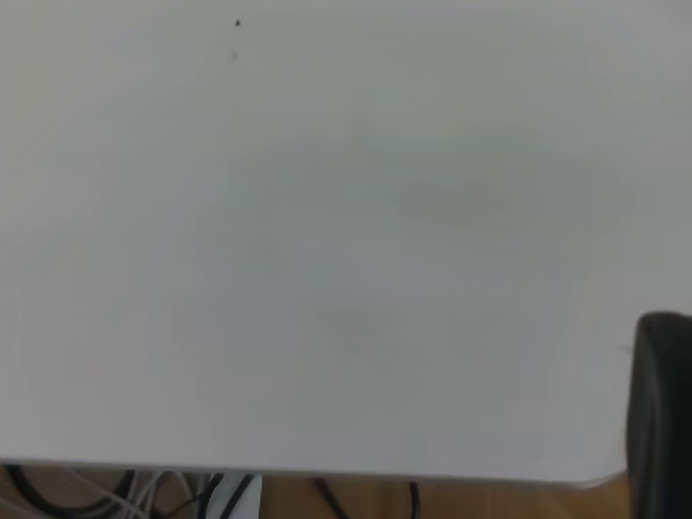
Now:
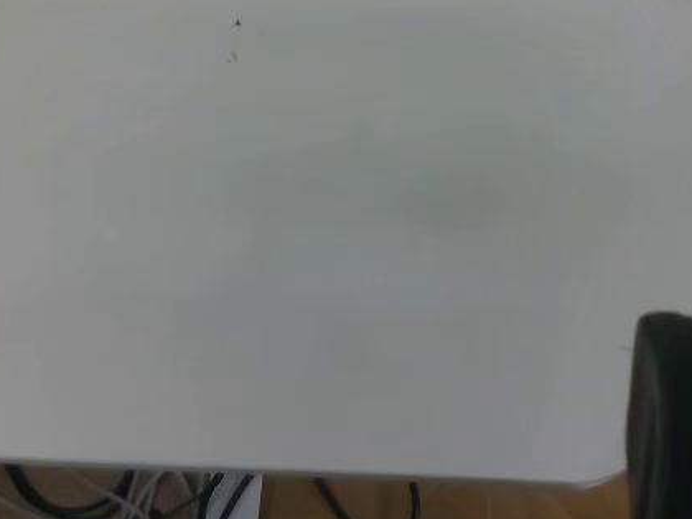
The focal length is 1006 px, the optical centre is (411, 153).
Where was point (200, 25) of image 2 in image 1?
[199, 25]
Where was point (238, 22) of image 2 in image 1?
[237, 23]
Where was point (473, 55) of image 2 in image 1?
[473, 55]
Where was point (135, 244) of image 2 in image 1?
[134, 244]
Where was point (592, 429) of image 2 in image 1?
[591, 429]
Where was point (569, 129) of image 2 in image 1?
[568, 129]
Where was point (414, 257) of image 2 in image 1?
[413, 257]
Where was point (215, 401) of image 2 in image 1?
[213, 400]
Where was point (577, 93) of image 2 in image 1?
[577, 93]
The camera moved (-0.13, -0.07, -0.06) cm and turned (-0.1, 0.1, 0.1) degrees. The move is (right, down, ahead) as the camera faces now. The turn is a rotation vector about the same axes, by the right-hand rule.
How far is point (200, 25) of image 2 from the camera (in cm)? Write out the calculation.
Match in image 1: (199, 25)
Lens distortion: small
Without the rotation = (199, 25) rotated by (0.1, -0.1, -0.1) degrees = (197, 24)
Disparity in x = 197 - 200 = -3 px, too small to triangulate
Depth by eye ≈ 53.4 cm
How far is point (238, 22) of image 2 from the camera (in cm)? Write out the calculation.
Match in image 1: (237, 23)
Lens distortion: small
Without the rotation = (237, 23) rotated by (0.1, -0.1, -0.1) degrees = (235, 21)
Disparity in x = 235 - 238 = -3 px, too small to triangulate
Depth by eye ≈ 53.5 cm
